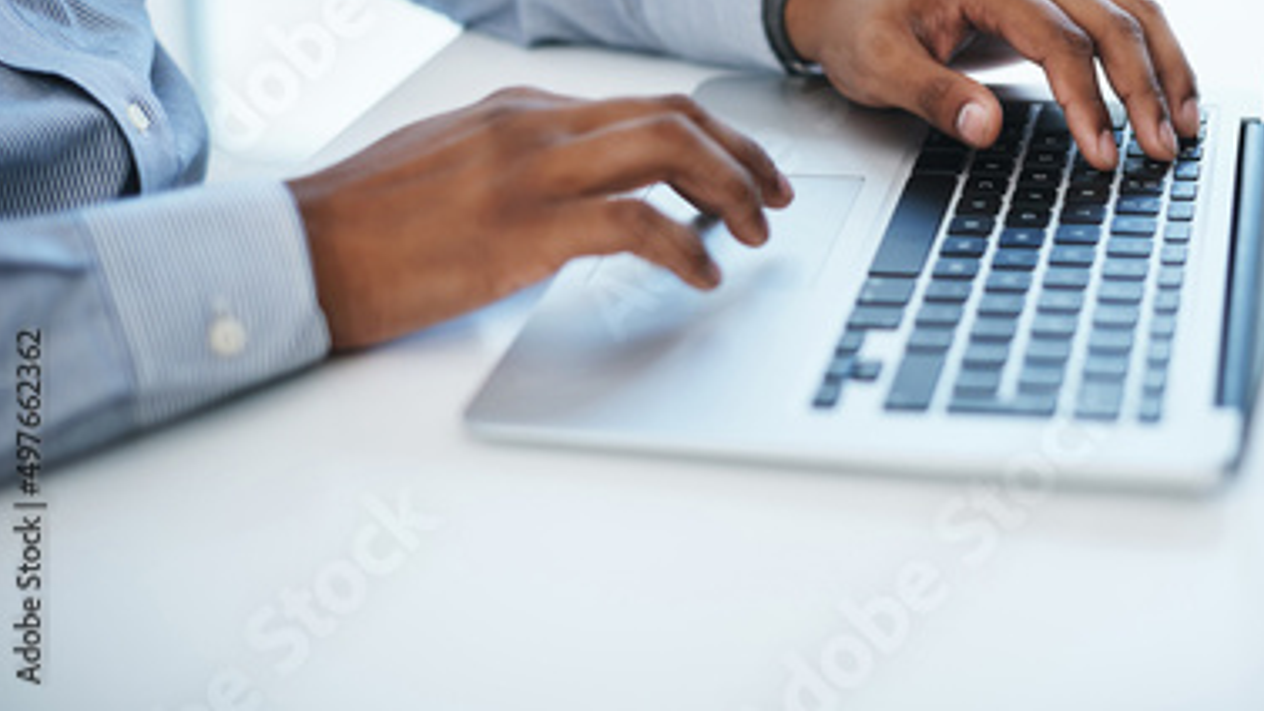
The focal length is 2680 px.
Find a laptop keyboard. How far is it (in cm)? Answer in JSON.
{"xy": [1027, 280], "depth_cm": 98.7}
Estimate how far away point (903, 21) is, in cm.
116.5
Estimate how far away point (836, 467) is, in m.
0.897
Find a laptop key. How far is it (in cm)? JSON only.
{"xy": [913, 226], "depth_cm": 104.3}
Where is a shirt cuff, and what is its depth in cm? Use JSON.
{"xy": [209, 293], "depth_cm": 93.7}
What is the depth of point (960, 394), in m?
0.912
